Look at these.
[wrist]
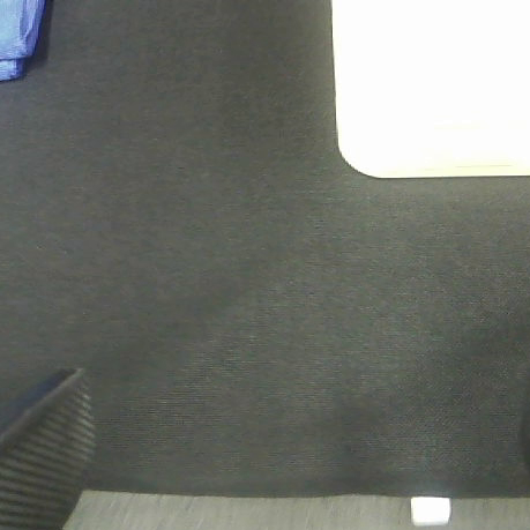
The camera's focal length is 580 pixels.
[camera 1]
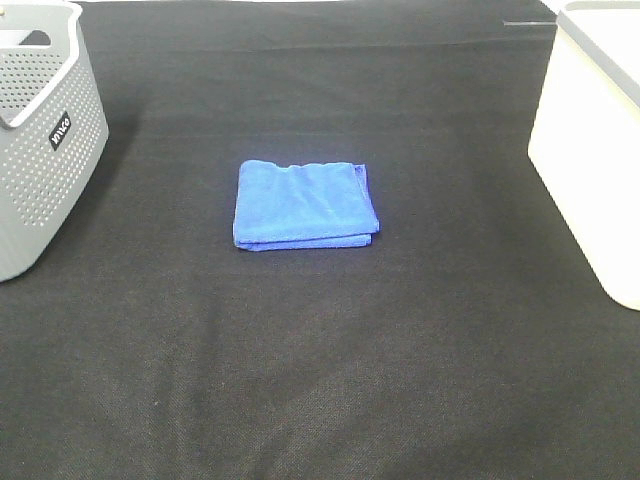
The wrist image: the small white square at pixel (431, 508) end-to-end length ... 0.020 meters.
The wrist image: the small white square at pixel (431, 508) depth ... 0.299 meters.
